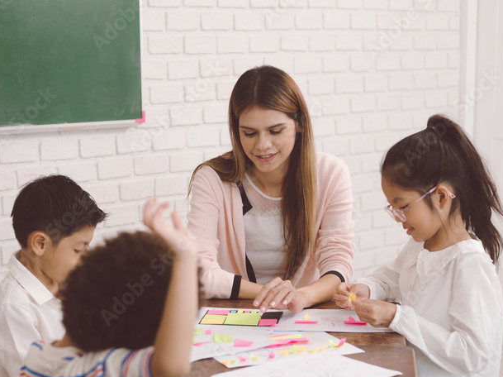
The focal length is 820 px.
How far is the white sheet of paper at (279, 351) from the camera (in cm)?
166.8
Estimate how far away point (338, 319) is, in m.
1.898
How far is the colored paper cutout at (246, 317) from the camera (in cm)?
193.8
